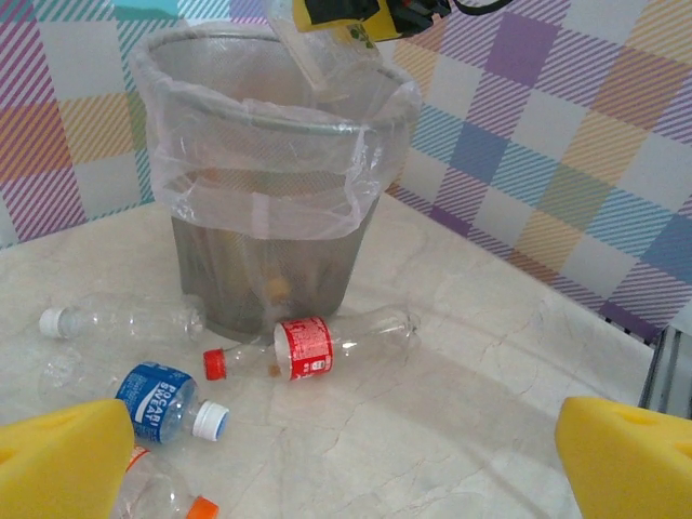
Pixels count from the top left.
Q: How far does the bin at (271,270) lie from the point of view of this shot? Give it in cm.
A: From the look of it, the bin at (271,270) is 42.1 cm from the camera.
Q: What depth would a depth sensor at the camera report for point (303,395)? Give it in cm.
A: Point (303,395) appears at a camera distance of 45.4 cm.
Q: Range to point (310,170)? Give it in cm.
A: Point (310,170) is at a depth of 32.8 cm.
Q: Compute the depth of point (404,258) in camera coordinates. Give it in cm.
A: The camera is separated from point (404,258) by 67.6 cm.
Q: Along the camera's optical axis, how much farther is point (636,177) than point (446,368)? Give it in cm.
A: Depth-wise, point (636,177) exceeds point (446,368) by 10.2 cm.
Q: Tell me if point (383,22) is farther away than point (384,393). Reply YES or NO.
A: NO.
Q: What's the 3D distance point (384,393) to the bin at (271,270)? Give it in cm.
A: The straight-line distance between point (384,393) and the bin at (271,270) is 18.8 cm.
